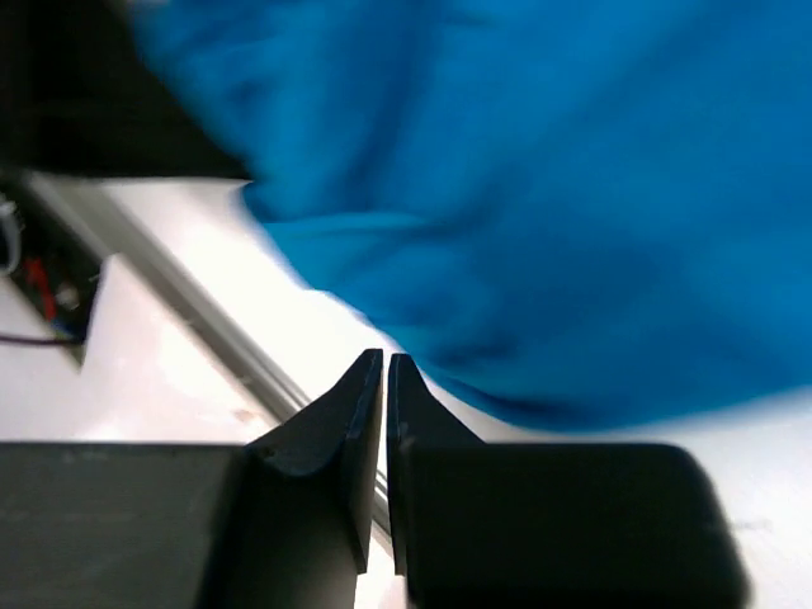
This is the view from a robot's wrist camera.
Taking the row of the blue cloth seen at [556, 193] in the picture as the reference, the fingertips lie below it.
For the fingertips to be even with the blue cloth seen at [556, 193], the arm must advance 6.3 centimeters.
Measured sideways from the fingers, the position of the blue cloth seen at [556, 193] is 5.9 centimeters to the right.
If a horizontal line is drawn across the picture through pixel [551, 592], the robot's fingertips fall above it.
